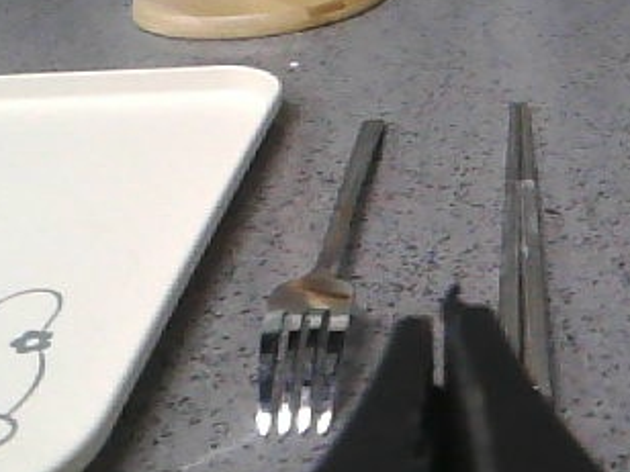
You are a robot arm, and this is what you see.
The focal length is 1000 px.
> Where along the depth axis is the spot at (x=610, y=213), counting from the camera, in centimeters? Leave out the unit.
32.7
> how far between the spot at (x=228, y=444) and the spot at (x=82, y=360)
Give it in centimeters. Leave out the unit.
5.9
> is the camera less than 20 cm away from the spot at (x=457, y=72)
no
